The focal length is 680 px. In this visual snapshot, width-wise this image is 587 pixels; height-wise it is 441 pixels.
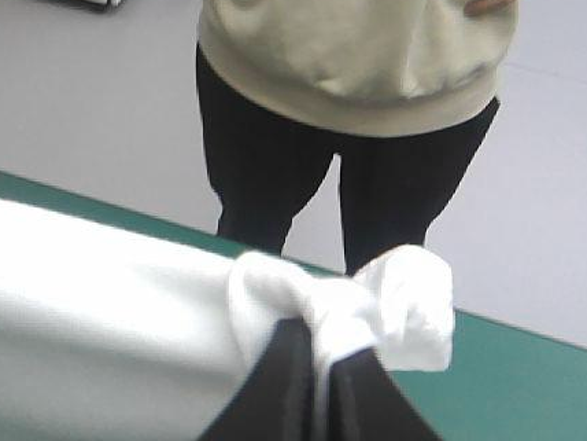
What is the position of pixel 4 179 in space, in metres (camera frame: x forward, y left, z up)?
(0.648, 0.272, 0.039)

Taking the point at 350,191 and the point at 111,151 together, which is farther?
the point at 111,151

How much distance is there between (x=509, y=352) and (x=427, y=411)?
9.5 centimetres

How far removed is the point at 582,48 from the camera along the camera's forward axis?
2.238 m

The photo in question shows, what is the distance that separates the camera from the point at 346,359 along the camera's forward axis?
0.334 ft

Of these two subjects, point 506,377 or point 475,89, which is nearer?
point 506,377

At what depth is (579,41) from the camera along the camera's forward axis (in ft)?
7.443

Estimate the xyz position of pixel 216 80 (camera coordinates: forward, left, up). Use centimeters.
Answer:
(78.3, 9.0, 16.3)

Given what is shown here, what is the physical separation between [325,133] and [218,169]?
0.597ft

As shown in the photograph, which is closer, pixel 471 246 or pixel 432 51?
pixel 432 51

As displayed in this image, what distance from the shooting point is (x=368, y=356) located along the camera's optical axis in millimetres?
103

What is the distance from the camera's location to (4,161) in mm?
1743

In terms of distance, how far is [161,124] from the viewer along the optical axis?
73.93 inches

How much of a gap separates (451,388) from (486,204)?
125.6 centimetres

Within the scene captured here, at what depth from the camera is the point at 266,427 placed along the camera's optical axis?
0.084 metres

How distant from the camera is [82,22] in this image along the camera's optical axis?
2169 millimetres

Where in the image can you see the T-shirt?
(39, 346)

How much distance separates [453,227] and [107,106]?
100.8 cm
